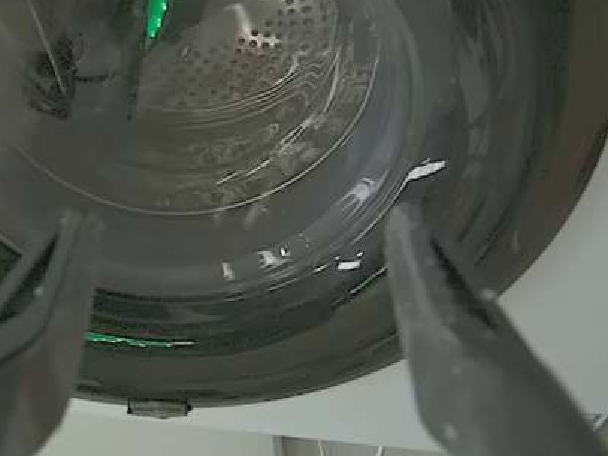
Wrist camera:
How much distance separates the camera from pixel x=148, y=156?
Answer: Around 50.0 centimeters.
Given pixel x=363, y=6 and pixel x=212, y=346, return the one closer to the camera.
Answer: Pixel x=363, y=6.
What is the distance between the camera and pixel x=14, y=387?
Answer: Around 8.4 centimeters.
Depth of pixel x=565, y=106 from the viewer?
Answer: Around 43.4 centimeters.
